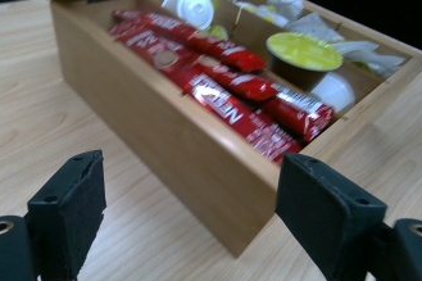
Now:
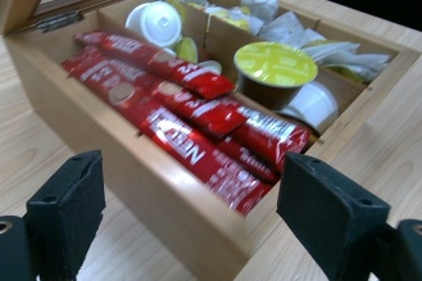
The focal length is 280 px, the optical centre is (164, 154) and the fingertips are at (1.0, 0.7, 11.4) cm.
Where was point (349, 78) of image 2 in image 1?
[369, 72]
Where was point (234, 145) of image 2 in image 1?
[264, 116]
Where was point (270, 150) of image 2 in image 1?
[299, 121]
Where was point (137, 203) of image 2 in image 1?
[166, 165]
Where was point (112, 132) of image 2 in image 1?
[157, 90]
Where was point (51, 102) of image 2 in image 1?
[91, 66]
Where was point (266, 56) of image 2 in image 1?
[296, 44]
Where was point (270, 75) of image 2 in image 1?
[300, 58]
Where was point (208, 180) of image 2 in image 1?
[246, 137]
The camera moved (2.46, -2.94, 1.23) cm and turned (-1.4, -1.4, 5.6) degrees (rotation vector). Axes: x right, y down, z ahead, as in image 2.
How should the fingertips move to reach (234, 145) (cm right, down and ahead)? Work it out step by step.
In image 1: (264, 116)
Lens distortion: small
Without the rotation = (264, 116) rotated by (1.4, 1.4, -5.6) degrees = (268, 99)
Shift in y = 99 - 145 = -46 px
Pixels from centre = 99 - 154 = -55 px
Depth = (focal length × move down - pixels from centre × move ahead) / shift = (280 × (-2.94) - (-55) × 1.23) / (-46) = (-823.2 - (-67.65)) / (-46) = -755.55 / (-46) = 16.4 cm
Right of the camera = (x - centre x) × depth / focal length = (234 - 164) × 16.4 / 280 = 4.1 cm
Down from the camera = (y - centre y) × depth / focal length = (145 - 154) × 16.4 / 280 = -0.5 cm
Offset = (right, down, depth) - fingertips = (4.1, -0.5, 16.4) - (1.0, 0.7, 11.4) = (3.1, -1.2, 5.0) cm
Would closing now pinch that exact spot? no
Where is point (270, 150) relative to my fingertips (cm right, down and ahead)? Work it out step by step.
In image 1: (299, 121)
Lens distortion: small
Without the rotation = (299, 121) rotated by (1.4, 1.4, -5.6) degrees = (304, 100)
Shift in y = 100 - 150 = -50 px
Pixels from centre = 100 - 154 = -54 px
Depth = (focal length × move down - pixels from centre × move ahead) / shift = (280 × (-2.94) - (-54) × 1.23) / (-50) = (-823.2 - (-66.42)) / (-50) = -756.78 / (-50) = 15.1 cm
Right of the camera = (x - centre x) × depth / focal length = (270 - 164) × 15.1 / 280 = 5.7 cm
Down from the camera = (y - centre y) × depth / focal length = (150 - 154) × 15.1 / 280 = -0.2 cm
Offset = (right, down, depth) - fingertips = (5.7, -0.2, 15.1) - (1.0, 0.7, 11.4) = (4.7, -0.9, 3.7) cm
Would closing now pinch that exact spot? no
